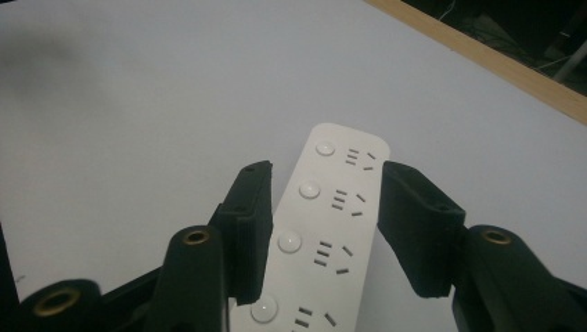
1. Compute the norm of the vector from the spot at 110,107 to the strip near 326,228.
They're about 0.250 meters apart.
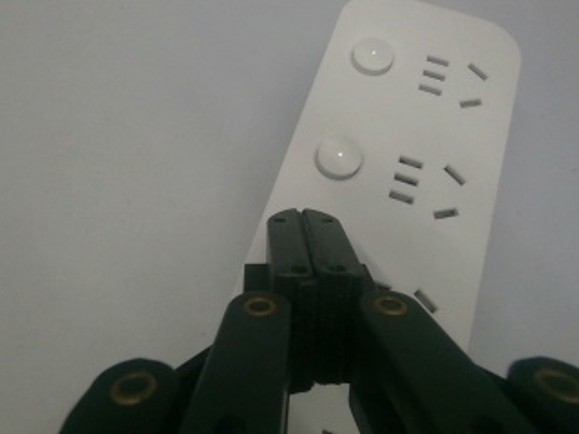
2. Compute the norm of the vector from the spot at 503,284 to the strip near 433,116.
They're about 0.070 meters apart.
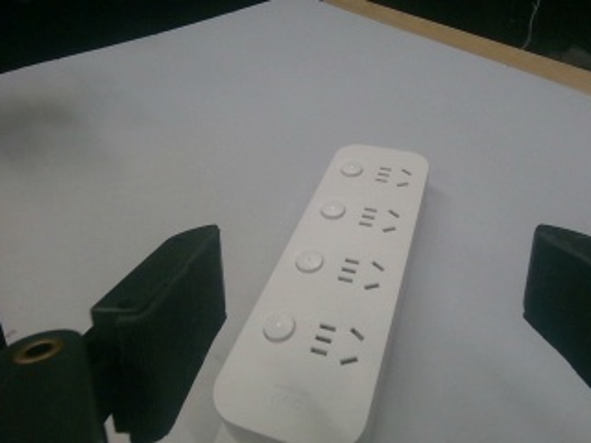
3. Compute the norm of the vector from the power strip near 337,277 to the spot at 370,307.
They're about 0.025 meters apart.
